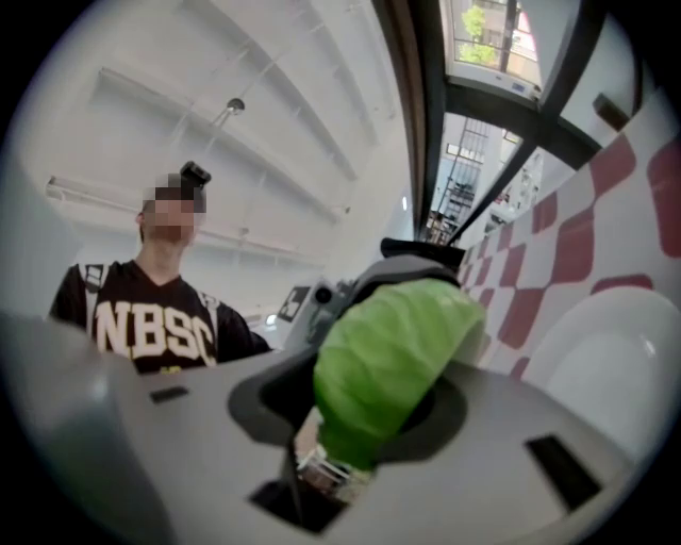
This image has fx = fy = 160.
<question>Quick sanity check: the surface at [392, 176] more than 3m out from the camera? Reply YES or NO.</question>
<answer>YES</answer>
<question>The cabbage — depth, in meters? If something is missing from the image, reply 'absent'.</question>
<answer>~0.07m</answer>
